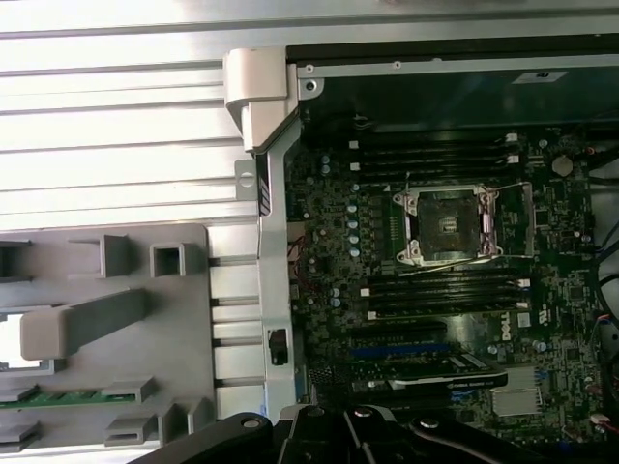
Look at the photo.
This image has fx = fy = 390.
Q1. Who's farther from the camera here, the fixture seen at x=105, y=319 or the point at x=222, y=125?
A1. point at x=222, y=125

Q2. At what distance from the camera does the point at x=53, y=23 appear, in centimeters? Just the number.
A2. 38.4

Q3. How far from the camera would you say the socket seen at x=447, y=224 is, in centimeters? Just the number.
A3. 36.2

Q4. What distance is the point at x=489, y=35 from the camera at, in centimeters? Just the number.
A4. 39.4

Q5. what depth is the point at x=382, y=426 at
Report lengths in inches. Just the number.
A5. 4.1

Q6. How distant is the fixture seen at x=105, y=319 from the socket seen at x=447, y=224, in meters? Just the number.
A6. 0.305

